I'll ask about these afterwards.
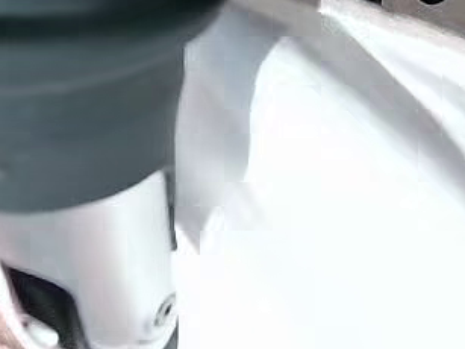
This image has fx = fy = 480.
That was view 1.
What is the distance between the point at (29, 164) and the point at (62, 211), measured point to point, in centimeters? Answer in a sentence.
Measured in 3D, the distance from the point at (29, 164) to the point at (62, 211) is 1.7 centimetres.
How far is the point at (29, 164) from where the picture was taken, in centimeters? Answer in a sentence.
The photo places the point at (29, 164) at a depth of 12.2 centimetres.
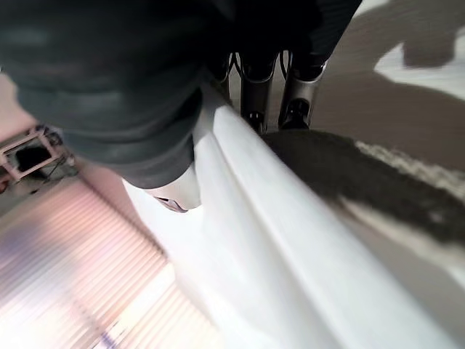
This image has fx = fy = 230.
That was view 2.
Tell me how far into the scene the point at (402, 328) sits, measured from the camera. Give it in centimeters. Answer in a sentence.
The depth of the point at (402, 328) is 7.6 centimetres.
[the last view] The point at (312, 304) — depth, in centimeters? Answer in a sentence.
Relative to the camera, the point at (312, 304) sits at a depth of 8.9 centimetres.
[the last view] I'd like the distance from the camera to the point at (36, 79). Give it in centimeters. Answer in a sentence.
In camera coordinates, the point at (36, 79) has a depth of 6.2 centimetres.
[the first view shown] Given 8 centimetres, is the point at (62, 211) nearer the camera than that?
No
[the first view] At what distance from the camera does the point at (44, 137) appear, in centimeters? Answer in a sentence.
From where the picture was taken, the point at (44, 137) is about 11.6 centimetres away.
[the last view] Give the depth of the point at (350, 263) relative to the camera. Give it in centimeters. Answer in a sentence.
The point at (350, 263) sits 8.4 centimetres from the camera.
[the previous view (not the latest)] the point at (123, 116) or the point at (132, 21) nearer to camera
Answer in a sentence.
In the depth comparison of the point at (123, 116) and the point at (132, 21), the closer one is the point at (132, 21).
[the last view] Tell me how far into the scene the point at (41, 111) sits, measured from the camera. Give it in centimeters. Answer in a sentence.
The estimated depth of the point at (41, 111) from the camera is 7.2 centimetres.
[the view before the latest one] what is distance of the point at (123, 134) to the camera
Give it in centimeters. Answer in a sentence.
The photo places the point at (123, 134) at a depth of 12.4 centimetres.
